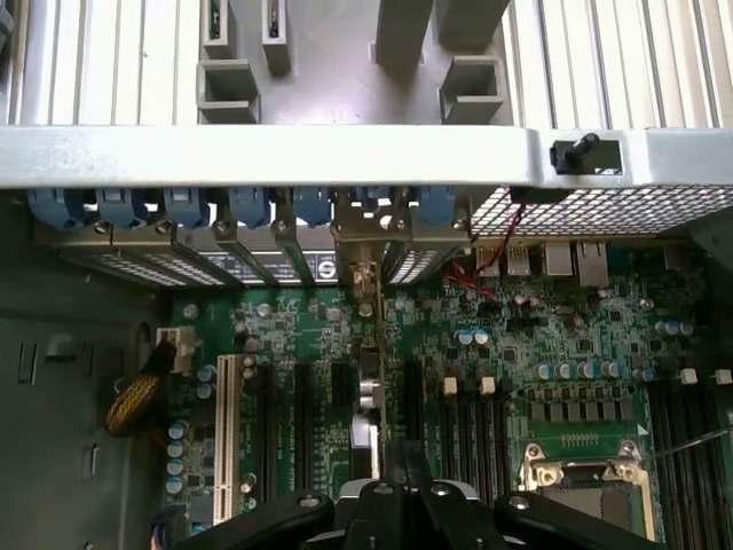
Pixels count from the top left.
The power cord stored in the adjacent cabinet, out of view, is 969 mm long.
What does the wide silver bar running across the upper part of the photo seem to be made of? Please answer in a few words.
Bare metal
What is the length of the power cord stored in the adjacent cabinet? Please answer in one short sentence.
The power cord is 969 mm long.
Is pixel (574, 206) nearer the camera than pixel (684, 245), or is it the reverse?
Pixel (574, 206)
Could you work out the distance between pixel (574, 206) and the spot at (367, 395)?
4.6 inches
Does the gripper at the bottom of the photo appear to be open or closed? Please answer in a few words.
Closed or nearly closed
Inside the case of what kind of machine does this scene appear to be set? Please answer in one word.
Computer
Is the camera closer to the spot at (367, 395) than to pixel (206, 194)? Write 1 for yes and 0 for no.
0
